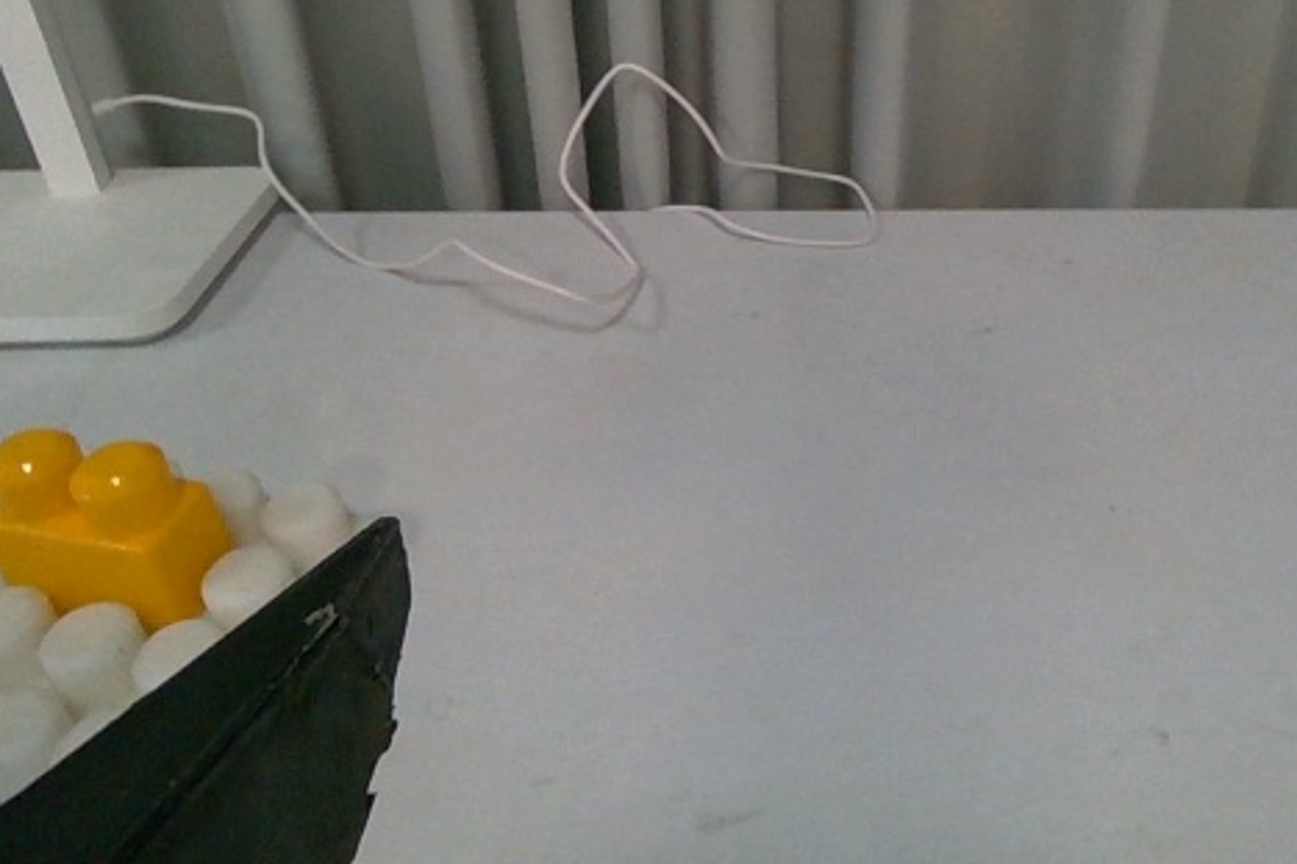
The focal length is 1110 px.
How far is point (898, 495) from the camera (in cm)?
40.5
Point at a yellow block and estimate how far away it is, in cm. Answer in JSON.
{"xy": [76, 529], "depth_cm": 31.2}
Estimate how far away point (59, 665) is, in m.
0.310
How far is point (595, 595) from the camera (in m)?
0.365
